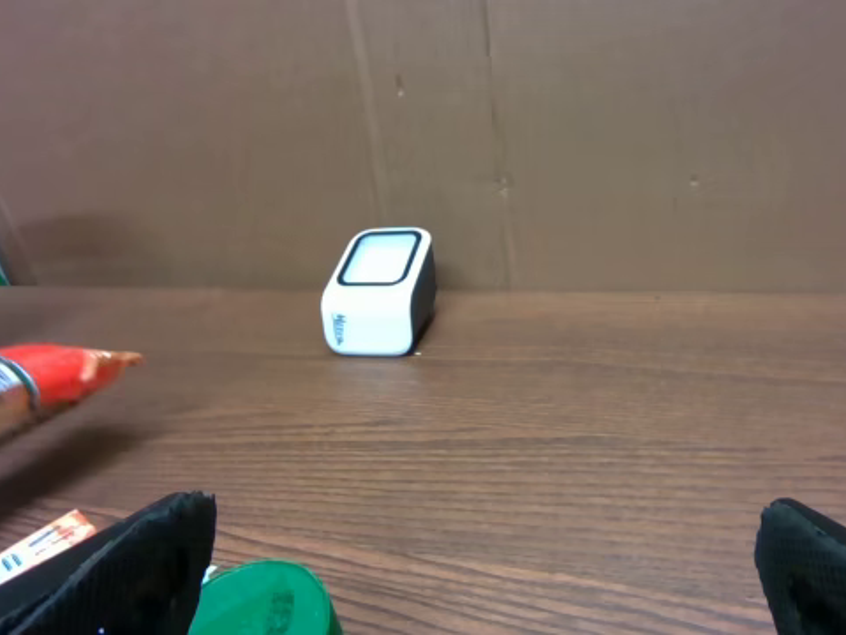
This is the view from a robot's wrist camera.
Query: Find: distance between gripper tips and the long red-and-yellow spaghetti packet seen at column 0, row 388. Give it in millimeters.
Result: Looks like 391 mm.
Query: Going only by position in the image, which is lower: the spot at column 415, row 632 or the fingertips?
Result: The spot at column 415, row 632 is lower in the image.
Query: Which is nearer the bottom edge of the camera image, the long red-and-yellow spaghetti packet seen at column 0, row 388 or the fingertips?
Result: The fingertips are nearer the bottom of the camera image than the long red-and-yellow spaghetti packet seen at column 0, row 388.
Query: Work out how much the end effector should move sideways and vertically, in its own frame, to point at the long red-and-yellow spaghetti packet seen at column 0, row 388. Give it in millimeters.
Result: Shift 300 mm to the left and 114 mm down.
